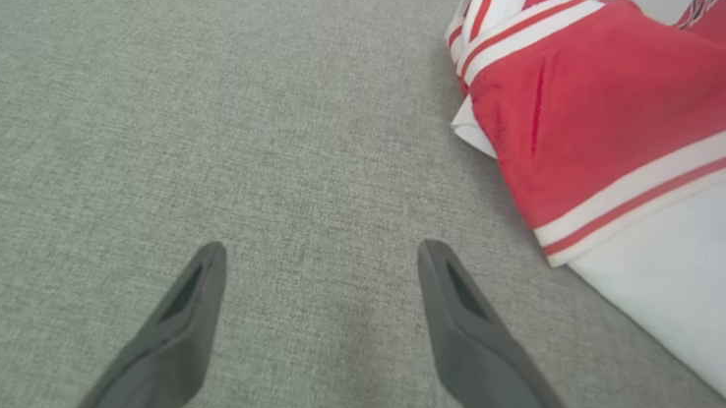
- Find the distance between the surface at (80, 302) and the camera. I need it in centimetres. Roughly is fine.
- The scene depth at the surface at (80, 302) is 13 centimeters.
- Find the distance between the surface at (432, 190) and the camera. I need it in centimetres. Roughly is fine.
- The scene depth at the surface at (432, 190) is 19 centimeters.
- Find the distance between the surface at (330, 196) and the camera. I need it in centimetres. Roughly is fine.
- The scene depth at the surface at (330, 196) is 17 centimeters.
- Find the distance between the surface at (173, 135) and the camera. I need it in centimetres. Roughly is fine.
- The scene depth at the surface at (173, 135) is 18 centimeters.
